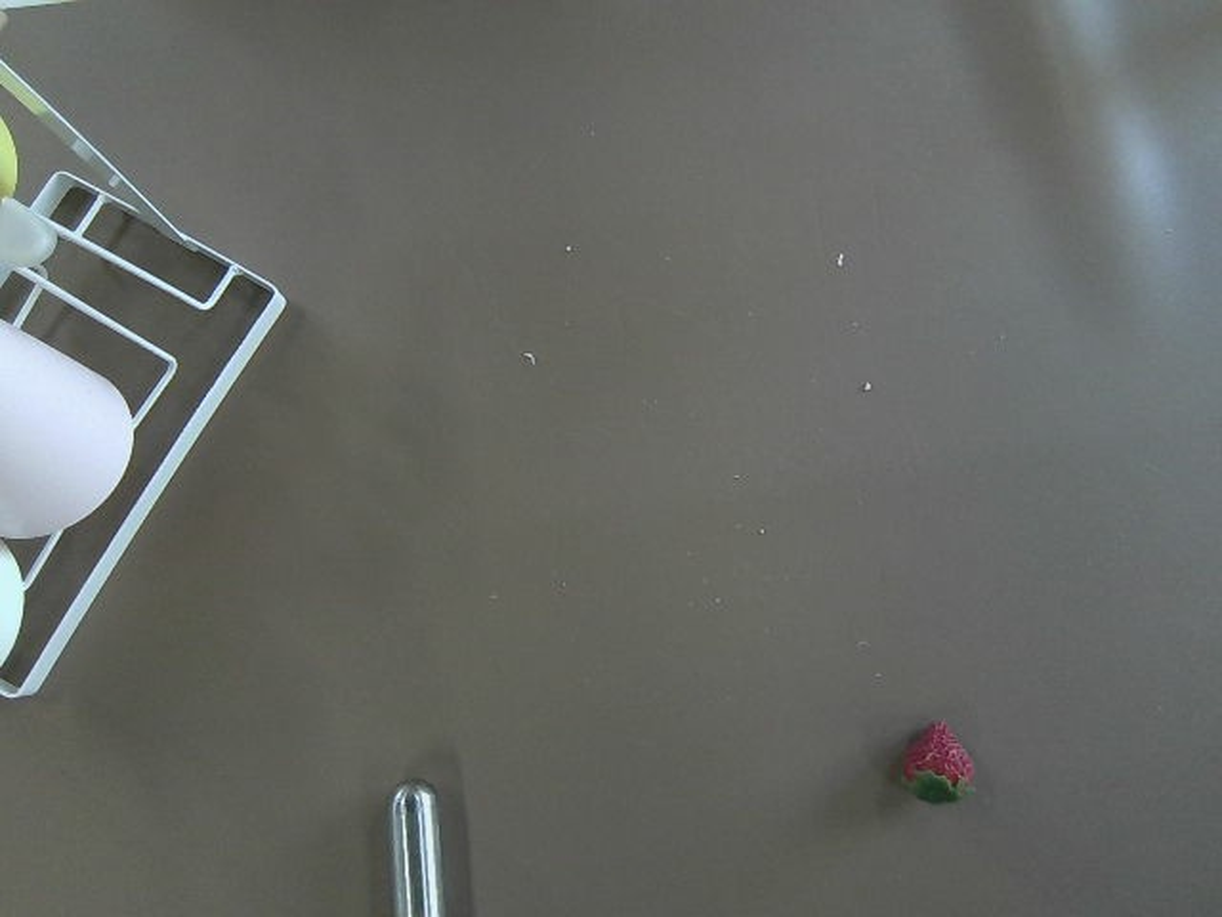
In reality, the strawberry is 3.2cm wide.
